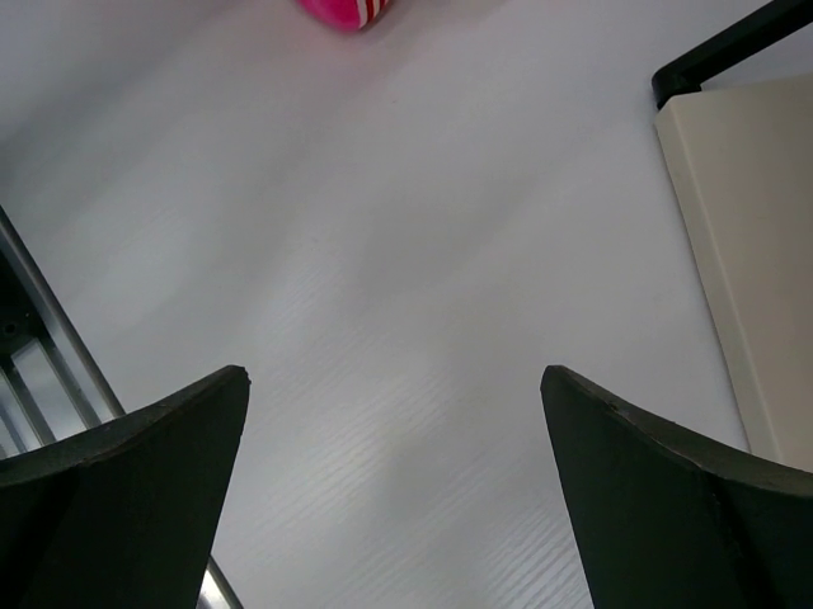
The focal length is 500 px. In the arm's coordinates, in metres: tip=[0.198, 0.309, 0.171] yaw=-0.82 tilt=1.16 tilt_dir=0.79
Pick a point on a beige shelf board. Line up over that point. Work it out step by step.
Beige shelf board: pixel (743, 254)
Spot straight below the gripper: (421, 416)
Offset right in the image ≈ 0.183 m
Offset up in the image ≈ 0.085 m
Image right, in the arm's axes = (cos(yaw), sin(yaw)) = (cos(-0.82), sin(-0.82)) = (0.682, -0.731)
Image up, in the arm's axes = (-sin(yaw), cos(yaw)) = (0.731, 0.682)
Move = offset right · image right + offset up · image up = 0.183 · (0.682, -0.731) + 0.085 · (0.731, 0.682) = (0.187, -0.076) m
Goal = tip + move = (0.198, 0.309) + (0.187, -0.076) = (0.385, 0.233) m
Length of the move = √(0.187² + (-0.076)²) = 0.202 m
Lined up before moving (within 0.02 m)? 0.202 ≥ 0.02, so no
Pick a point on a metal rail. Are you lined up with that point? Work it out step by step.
Metal rail: pixel (51, 344)
Spot straight below the gripper: (421, 416)
Offset right in the image ≈ -0.250 m
Offset up in the image ≈ 0.047 m
Image right, in the arm's axes = (cos(yaw), sin(yaw)) = (cos(-0.82), sin(-0.82)) = (0.682, -0.731)
Image up, in the arm's axes = (-sin(yaw), cos(yaw)) = (0.731, 0.682)
Move = offset right · image right + offset up · image up = -0.250 · (0.682, -0.731) + 0.047 · (0.731, 0.682) = (-0.136, 0.215) m
Goal = tip + move = (0.198, 0.309) + (-0.136, 0.215) = (0.062, 0.524) m
Length of the move = √((-0.136)² + 0.215²) = 0.254 m
Lined up (within 0.02 m)? 0.254 ≥ 0.02, so no
